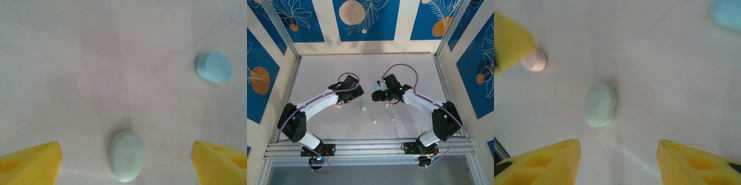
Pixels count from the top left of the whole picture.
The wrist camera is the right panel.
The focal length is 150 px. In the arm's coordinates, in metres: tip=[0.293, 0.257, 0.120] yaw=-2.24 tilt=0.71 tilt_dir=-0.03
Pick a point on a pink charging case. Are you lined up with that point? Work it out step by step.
Pink charging case: pixel (535, 60)
Going straight down, the gripper lands at: (657, 126)
Error right in the image ≈ -0.212 m
Error up in the image ≈ 0.105 m
Image right, in the arm's axes = (cos(yaw), sin(yaw)) = (cos(-2.24), sin(-2.24)) = (-0.620, -0.784)
Image up, in the arm's axes = (-sin(yaw), cos(yaw)) = (0.784, -0.620)
Move = error right · image right + error up · image up = -0.212 · (-0.620, -0.784) + 0.105 · (0.784, -0.620) = (0.214, 0.101) m
Goal = tip + move = (0.293, 0.257) + (0.214, 0.101) = (0.507, 0.358) m
Distance to move = √(0.214² + 0.101²) = 0.237 m
Lined up (within 0.02 m)? 0.237 ≥ 0.02, so no
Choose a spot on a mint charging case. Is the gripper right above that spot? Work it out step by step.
Mint charging case: pixel (601, 105)
Going straight down, the gripper lands at: (657, 126)
Error right in the image ≈ -0.075 m
Error up in the image ≈ 0.026 m
Image right, in the arm's axes = (cos(yaw), sin(yaw)) = (cos(-2.24), sin(-2.24)) = (-0.620, -0.784)
Image up, in the arm's axes = (-sin(yaw), cos(yaw)) = (0.784, -0.620)
Move = error right · image right + error up · image up = -0.075 · (-0.620, -0.784) + 0.026 · (0.784, -0.620) = (0.067, 0.043) m
Goal = tip + move = (0.293, 0.257) + (0.067, 0.043) = (0.360, 0.300) m
Distance to move = √(0.067² + 0.043²) = 0.080 m
Lined up (within 0.02 m)? 0.080 ≥ 0.02, so no
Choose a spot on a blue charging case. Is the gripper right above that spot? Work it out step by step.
Blue charging case: pixel (727, 13)
Going straight down, the gripper lands at: (657, 126)
Error right in the image ≈ 0.072 m
Error up in the image ≈ 0.110 m
Image right, in the arm's axes = (cos(yaw), sin(yaw)) = (cos(-2.24), sin(-2.24)) = (-0.620, -0.784)
Image up, in the arm's axes = (-sin(yaw), cos(yaw)) = (0.784, -0.620)
Move = error right · image right + error up · image up = 0.072 · (-0.620, -0.784) + 0.110 · (0.784, -0.620) = (0.042, -0.125) m
Goal = tip + move = (0.293, 0.257) + (0.042, -0.125) = (0.335, 0.132) m
Distance to move = √(0.042² + (-0.125)²) = 0.132 m
Lined up (within 0.02 m)? 0.132 ≥ 0.02, so no
